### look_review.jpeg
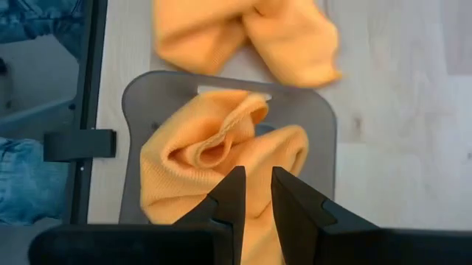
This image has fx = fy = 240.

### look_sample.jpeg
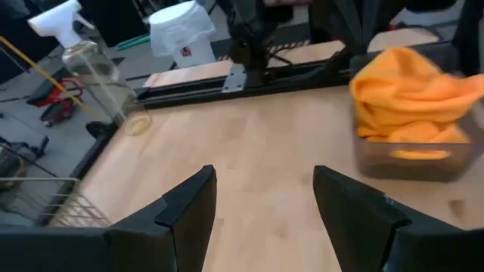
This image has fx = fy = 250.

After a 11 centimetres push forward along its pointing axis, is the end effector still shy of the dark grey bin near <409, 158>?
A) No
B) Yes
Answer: B
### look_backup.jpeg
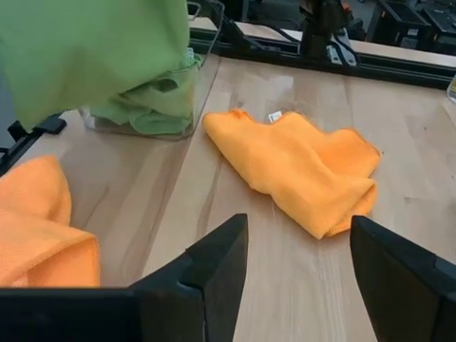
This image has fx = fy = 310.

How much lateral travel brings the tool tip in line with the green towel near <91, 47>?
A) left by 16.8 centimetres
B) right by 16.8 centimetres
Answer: A
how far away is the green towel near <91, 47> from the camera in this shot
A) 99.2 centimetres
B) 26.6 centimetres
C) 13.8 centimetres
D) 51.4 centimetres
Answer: B
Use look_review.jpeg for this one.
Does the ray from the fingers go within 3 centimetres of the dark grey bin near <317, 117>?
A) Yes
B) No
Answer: B
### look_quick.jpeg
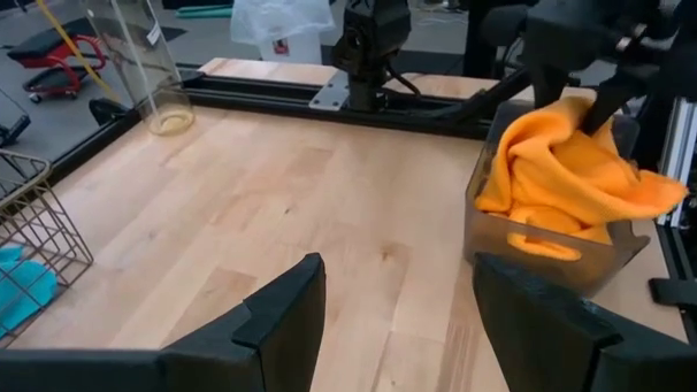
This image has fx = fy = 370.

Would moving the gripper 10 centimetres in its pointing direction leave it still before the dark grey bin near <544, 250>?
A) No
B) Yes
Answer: B
